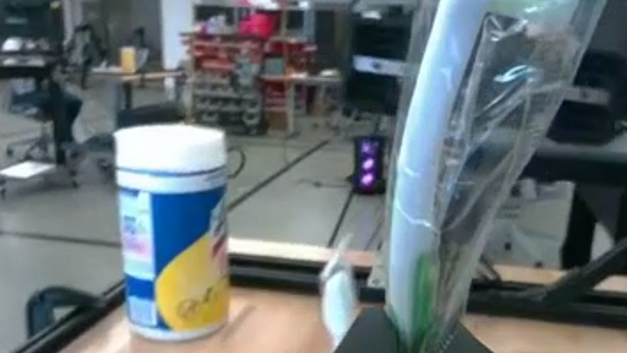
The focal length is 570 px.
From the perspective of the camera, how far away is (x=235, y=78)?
16.922 ft

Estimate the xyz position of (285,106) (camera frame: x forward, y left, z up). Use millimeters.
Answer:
(5181, 239, 601)

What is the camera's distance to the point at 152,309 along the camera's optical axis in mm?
579

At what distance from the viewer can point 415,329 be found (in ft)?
0.298

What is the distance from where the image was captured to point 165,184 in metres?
0.540

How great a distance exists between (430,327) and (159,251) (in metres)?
0.502

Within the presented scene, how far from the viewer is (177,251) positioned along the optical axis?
1.853ft

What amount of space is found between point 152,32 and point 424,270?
17.614 feet

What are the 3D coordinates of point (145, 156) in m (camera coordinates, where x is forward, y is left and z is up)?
(0.535, 0.151, 0.017)

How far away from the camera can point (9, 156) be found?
4.694 meters

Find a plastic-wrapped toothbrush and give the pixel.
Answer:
(461, 106)

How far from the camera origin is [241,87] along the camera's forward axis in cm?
517.1

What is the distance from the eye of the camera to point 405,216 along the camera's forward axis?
0.309 feet
